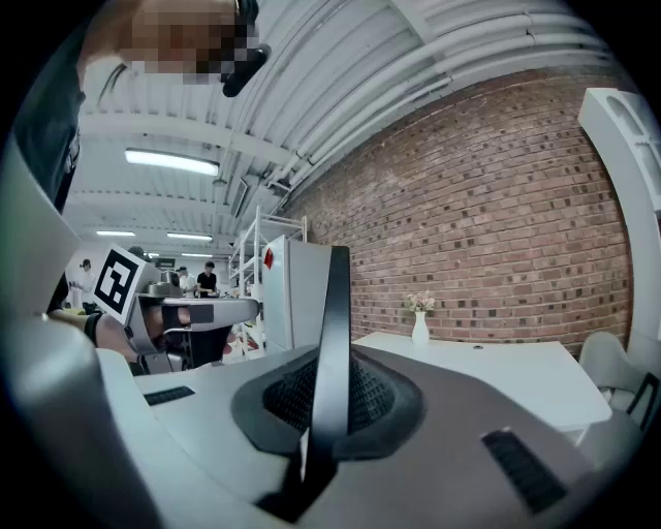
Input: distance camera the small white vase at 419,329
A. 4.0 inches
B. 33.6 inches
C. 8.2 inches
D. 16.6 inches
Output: B. 33.6 inches
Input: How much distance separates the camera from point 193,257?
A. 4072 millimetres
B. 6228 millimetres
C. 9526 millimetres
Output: A. 4072 millimetres
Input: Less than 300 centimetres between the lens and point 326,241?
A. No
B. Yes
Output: B. Yes
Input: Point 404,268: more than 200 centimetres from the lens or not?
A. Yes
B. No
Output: B. No
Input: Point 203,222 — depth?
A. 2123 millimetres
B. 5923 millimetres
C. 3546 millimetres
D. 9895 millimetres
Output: C. 3546 millimetres
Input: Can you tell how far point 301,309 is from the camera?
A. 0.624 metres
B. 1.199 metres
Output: B. 1.199 metres
